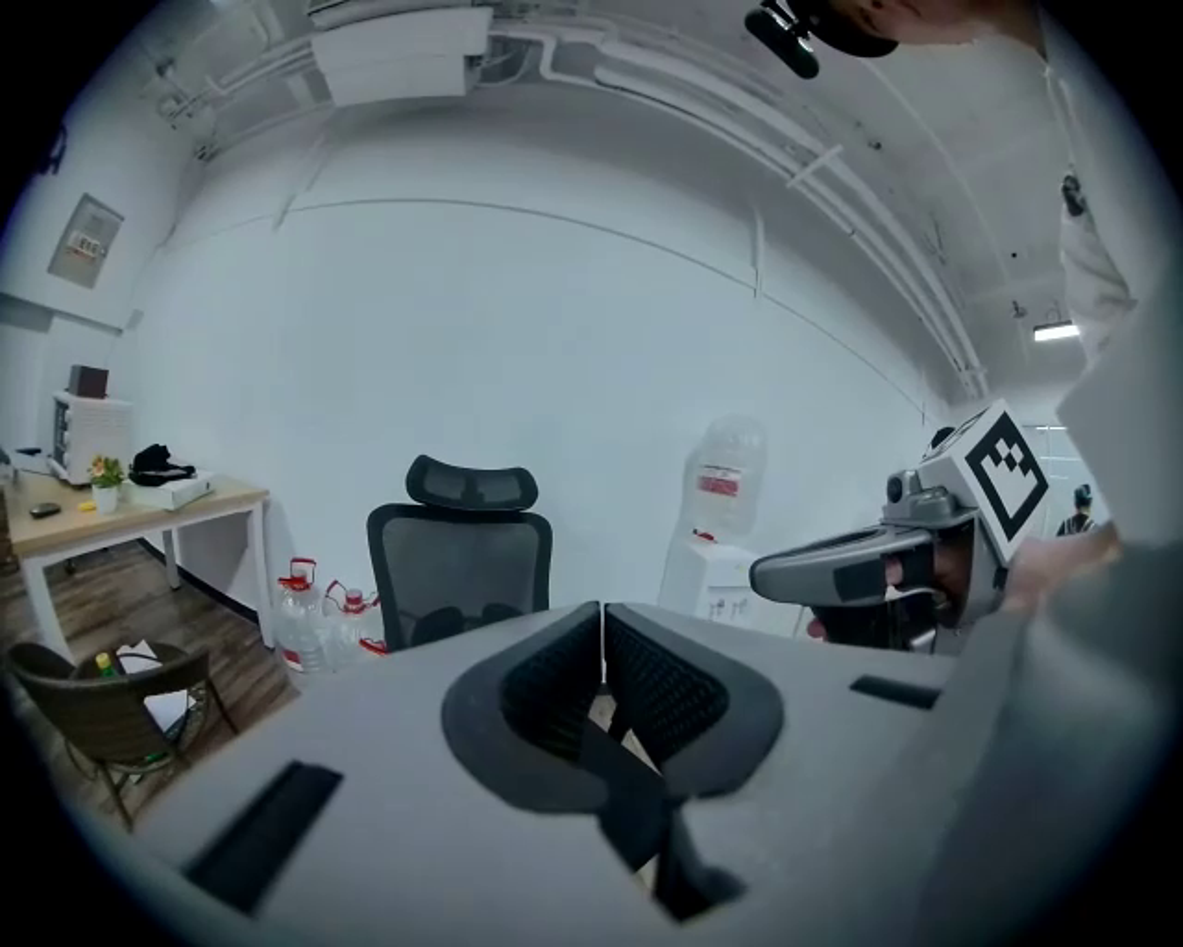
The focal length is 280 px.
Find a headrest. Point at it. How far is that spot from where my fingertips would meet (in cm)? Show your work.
Where the fingertips would meet: pixel (612, 599), depth: about 11.0 cm
Headrest: pixel (433, 481), depth: about 65.9 cm
Ahead = object depth - fingertip depth = 65.9 - 11.0 = 54.9 cm
Right of the fingertips: about -42.0 cm
Down from the fingertips: about -2.6 cm
Distance = sqrt(ahead^2 + right^2 + down^2) = sqrt(54.9^2 + (-42.0)^2 + (-2.6)^2) = 69.2 cm
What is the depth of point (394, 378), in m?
0.883
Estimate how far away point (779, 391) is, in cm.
125.0
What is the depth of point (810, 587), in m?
0.125
